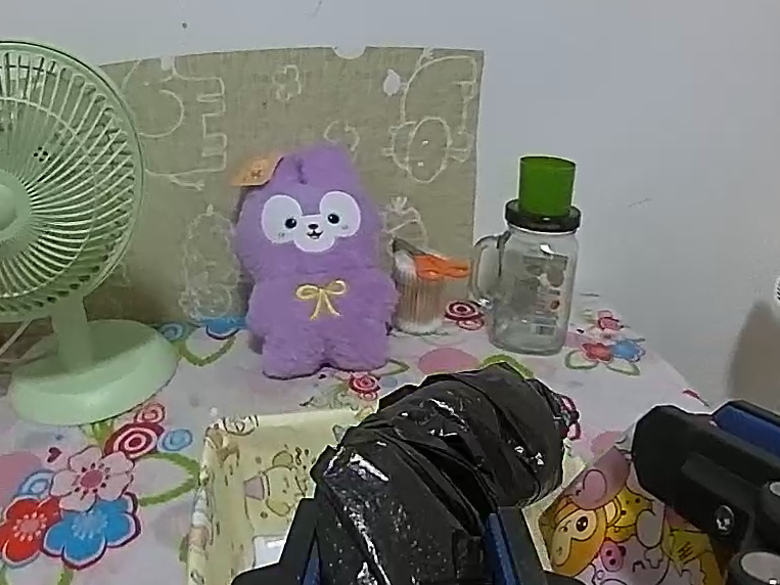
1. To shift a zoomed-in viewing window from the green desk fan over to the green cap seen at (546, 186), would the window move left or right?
right
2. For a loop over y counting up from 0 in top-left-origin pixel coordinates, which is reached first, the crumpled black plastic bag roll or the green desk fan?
the green desk fan
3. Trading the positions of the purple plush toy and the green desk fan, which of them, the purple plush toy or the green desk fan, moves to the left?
the purple plush toy
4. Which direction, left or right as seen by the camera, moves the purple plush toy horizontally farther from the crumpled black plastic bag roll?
left
